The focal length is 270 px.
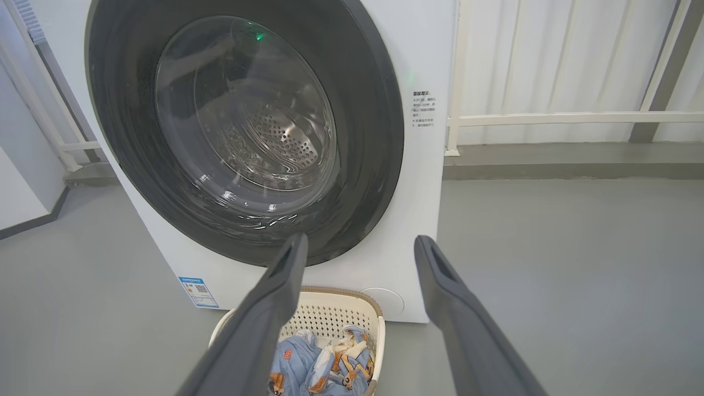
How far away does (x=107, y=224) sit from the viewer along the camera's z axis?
111.3 centimetres

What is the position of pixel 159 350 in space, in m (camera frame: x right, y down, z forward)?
(-0.435, 0.344, 0.597)

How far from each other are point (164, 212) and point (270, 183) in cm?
19.2

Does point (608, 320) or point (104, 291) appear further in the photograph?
point (104, 291)

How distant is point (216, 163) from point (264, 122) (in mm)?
132

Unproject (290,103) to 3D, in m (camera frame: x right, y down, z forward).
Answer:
(-0.096, -0.147, 0.420)

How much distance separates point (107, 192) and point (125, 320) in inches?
37.28

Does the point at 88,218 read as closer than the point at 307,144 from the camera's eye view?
No

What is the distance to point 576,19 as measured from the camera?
0.931m

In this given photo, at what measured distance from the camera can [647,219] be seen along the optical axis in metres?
0.842

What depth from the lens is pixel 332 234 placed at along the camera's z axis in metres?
0.432

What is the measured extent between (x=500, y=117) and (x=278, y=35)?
109.2 cm

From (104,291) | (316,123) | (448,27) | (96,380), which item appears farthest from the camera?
(104,291)

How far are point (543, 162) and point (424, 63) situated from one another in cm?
108.0

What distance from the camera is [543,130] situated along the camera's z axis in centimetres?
121.2

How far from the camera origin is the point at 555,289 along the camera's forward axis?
653 mm

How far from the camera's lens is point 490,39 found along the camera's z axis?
101.3 centimetres

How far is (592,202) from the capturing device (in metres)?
0.964

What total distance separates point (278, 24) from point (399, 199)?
285 mm

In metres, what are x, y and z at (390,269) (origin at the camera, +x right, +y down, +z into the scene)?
(0.071, 0.134, 0.514)

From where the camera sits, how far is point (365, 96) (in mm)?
317

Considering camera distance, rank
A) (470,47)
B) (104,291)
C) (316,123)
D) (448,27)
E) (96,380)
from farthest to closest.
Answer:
(470,47) → (104,291) → (96,380) → (316,123) → (448,27)

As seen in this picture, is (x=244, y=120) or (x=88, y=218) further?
(x=88, y=218)
